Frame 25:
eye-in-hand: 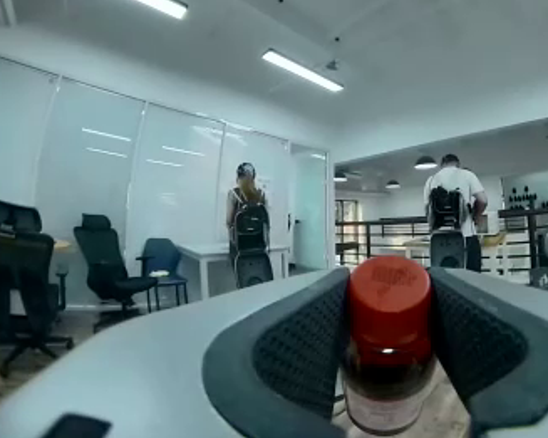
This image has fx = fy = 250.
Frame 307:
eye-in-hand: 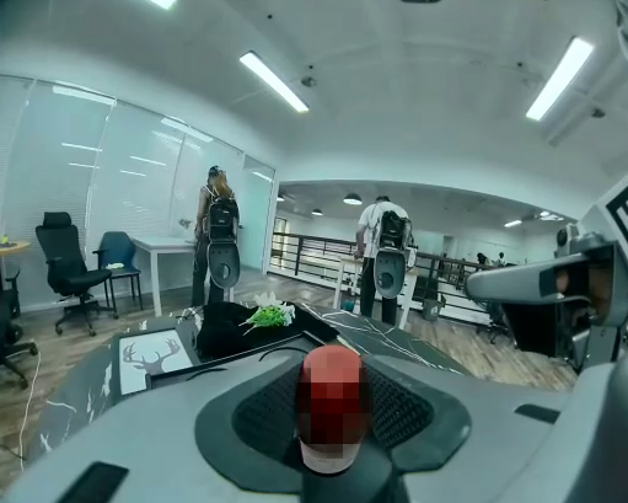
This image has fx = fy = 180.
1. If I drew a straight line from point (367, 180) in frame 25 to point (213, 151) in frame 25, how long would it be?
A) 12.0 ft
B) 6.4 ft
A
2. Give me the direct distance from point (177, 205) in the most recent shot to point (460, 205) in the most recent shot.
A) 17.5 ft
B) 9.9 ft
A
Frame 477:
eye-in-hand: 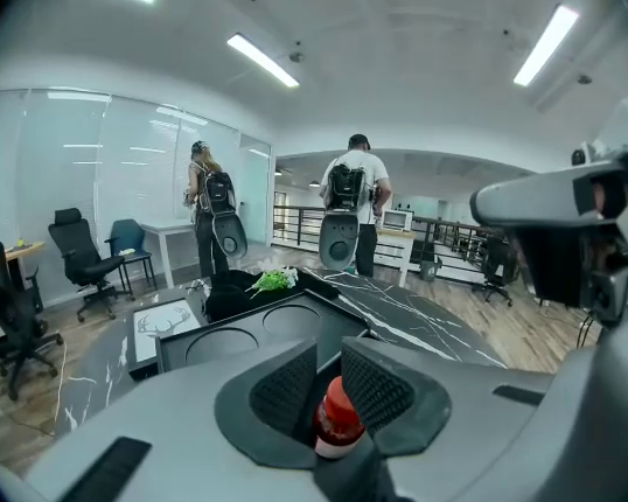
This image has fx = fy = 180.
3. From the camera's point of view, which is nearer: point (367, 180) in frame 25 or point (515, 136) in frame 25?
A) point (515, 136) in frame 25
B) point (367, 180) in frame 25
A
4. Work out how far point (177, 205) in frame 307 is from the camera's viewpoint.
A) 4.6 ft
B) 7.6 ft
B
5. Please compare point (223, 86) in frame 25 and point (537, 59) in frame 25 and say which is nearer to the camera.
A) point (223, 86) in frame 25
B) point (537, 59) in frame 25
B
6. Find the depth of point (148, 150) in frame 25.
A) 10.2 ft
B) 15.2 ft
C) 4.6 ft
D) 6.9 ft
A
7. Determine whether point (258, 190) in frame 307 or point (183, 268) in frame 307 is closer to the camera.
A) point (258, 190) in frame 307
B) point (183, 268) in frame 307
B
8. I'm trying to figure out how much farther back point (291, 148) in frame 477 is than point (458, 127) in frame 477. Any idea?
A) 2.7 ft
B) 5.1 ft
B
